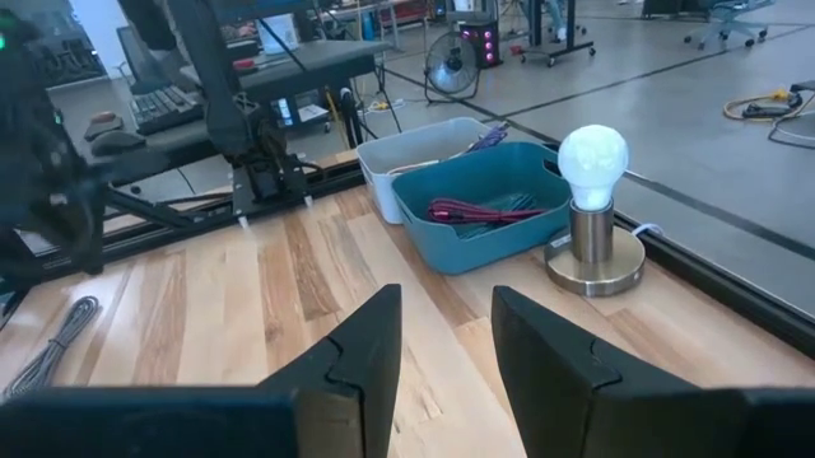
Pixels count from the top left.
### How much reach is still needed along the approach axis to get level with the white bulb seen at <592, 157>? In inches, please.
10.1 inches.

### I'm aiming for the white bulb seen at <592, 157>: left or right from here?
Right.

